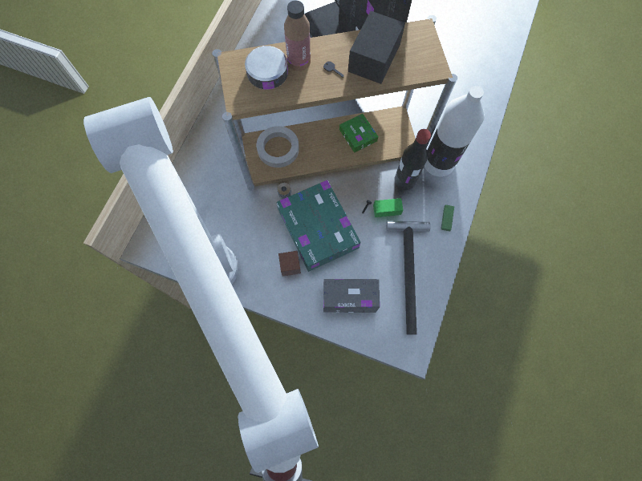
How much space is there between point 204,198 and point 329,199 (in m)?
0.339

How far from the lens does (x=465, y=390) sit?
1.777 metres

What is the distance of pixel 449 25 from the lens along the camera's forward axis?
1.394 m

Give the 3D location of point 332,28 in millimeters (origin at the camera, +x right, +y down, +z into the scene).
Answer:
(35, -645, 1376)

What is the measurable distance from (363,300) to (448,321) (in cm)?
94.1

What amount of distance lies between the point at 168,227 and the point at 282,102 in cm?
37.3

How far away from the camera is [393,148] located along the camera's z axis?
1.240 m

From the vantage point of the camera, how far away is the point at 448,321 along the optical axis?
6.106 feet

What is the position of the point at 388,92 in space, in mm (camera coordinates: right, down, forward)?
(139, -307, 938)

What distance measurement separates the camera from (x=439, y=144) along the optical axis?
3.638ft

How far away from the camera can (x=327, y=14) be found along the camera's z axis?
1.392 meters

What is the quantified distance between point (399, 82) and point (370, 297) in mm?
474

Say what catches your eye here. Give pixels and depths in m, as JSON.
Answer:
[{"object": "bottle", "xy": [455, 132], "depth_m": 1.031}, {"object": "hammer", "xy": [409, 266], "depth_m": 1.128}, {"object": "cube", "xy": [289, 263], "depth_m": 1.106}]

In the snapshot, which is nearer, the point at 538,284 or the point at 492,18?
the point at 492,18

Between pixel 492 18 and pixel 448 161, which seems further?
pixel 492 18

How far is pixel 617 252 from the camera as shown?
195.7 centimetres

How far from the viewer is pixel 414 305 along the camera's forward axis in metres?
1.099

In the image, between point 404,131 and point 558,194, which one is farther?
point 558,194
